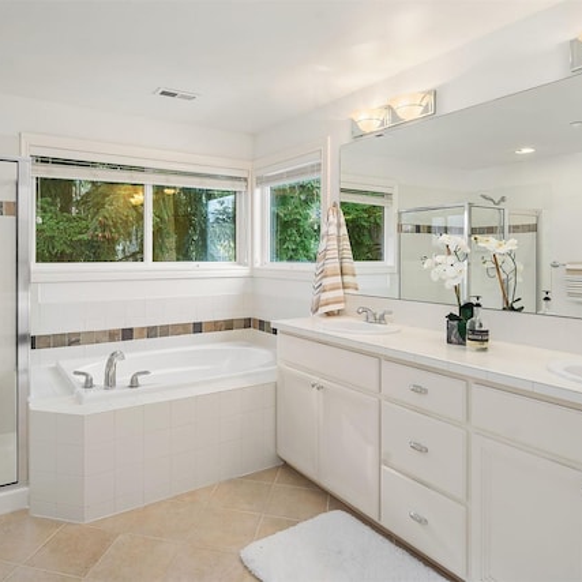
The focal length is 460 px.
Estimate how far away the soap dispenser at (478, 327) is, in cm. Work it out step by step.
Edges: (477, 296), (478, 351)
Real span ≈ 22.9 cm
Span in the image = √((478 − 477)² + (351 − 296)²) = 55 px
Distance from the camera = focal length × real span ÷ span in the image = 460 × 22.9 ÷ 55 = 191.5 cm
